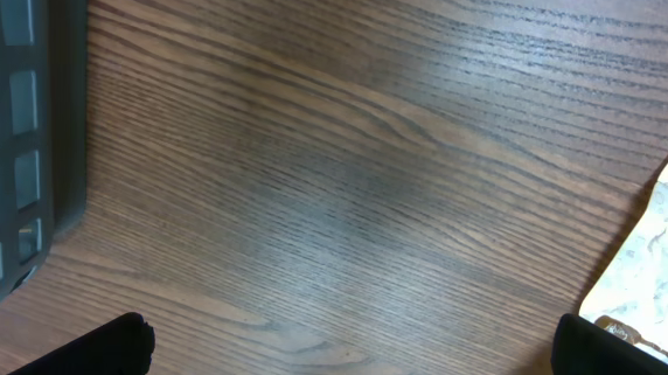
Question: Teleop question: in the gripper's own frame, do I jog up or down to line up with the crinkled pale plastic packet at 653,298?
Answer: Down.

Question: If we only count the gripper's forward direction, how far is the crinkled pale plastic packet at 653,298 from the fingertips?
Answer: 0.081 meters.

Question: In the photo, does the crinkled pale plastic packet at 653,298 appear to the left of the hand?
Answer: No.

